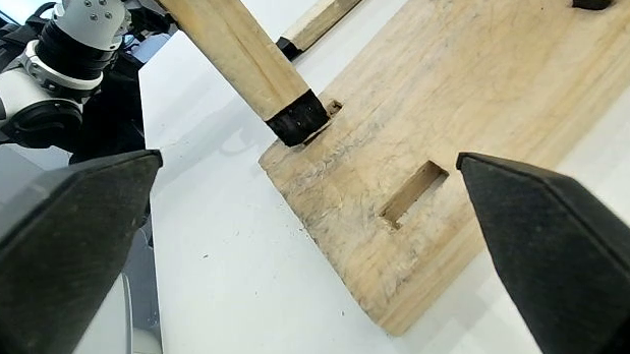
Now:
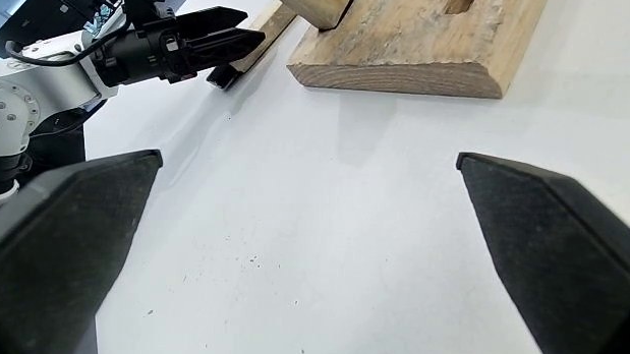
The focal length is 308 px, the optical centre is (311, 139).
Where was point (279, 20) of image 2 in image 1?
[343, 2]
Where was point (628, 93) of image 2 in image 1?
out of view
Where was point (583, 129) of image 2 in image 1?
out of view
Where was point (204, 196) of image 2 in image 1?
[257, 165]
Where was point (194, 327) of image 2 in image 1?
[246, 277]
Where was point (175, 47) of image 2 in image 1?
hidden
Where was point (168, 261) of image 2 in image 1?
[223, 217]
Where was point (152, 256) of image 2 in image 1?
[207, 210]
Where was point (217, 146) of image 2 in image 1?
hidden
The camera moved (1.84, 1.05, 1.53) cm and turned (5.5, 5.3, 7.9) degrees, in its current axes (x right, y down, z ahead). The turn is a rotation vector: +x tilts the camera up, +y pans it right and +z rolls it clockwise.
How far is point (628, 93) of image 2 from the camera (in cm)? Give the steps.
Match in image 1: out of view, so can't triangulate
Depth: about 10.5 cm
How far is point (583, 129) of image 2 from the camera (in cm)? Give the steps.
Match in image 1: out of view, so can't triangulate
Depth: about 10.8 cm
